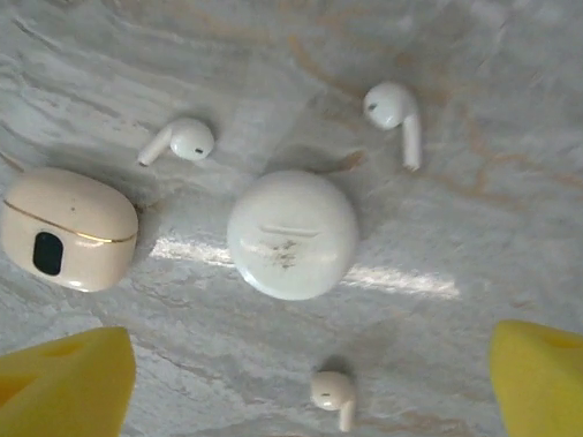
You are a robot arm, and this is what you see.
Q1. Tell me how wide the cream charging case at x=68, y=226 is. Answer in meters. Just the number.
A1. 0.052

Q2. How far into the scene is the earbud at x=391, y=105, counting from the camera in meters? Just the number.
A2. 0.155

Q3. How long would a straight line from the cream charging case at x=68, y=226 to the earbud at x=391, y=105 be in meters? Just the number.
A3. 0.127

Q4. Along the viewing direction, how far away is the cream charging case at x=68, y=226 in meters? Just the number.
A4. 0.168

